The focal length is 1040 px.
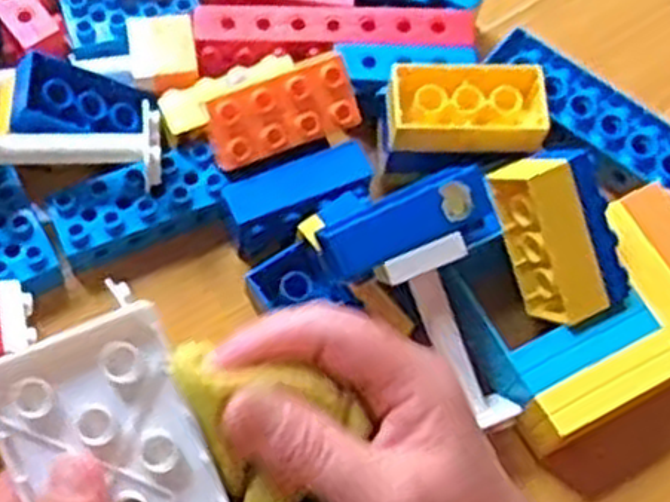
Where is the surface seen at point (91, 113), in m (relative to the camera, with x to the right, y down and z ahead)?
(-0.108, -0.061, 0.459)

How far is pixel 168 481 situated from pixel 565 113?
26.3 centimetres

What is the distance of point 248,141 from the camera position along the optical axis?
446mm

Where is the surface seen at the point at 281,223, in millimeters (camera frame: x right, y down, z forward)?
(-23, -12, 448)

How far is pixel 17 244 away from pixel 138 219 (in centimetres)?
5.4

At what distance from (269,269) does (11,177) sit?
4.77 inches

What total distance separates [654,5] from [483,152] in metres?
0.163

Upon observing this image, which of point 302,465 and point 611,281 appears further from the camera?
point 611,281

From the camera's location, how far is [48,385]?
0.340 metres

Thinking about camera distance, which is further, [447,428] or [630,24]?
[630,24]

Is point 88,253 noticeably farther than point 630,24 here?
No

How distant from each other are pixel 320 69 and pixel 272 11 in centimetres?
5.6

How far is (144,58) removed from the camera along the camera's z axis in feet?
1.565

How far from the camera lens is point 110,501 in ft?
1.113

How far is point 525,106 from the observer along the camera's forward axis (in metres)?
0.462

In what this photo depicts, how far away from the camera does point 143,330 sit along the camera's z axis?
34.0 centimetres

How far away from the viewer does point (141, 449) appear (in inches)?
13.40

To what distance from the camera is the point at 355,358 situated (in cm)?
33.9

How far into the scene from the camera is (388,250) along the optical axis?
15.97 inches

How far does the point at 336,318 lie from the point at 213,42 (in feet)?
0.638

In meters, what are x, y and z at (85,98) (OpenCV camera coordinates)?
(-0.111, -0.068, 0.459)

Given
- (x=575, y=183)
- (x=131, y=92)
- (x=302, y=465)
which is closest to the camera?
(x=302, y=465)

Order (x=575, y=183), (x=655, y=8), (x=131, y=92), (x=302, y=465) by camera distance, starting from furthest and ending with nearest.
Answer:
(x=655, y=8) > (x=131, y=92) > (x=575, y=183) > (x=302, y=465)
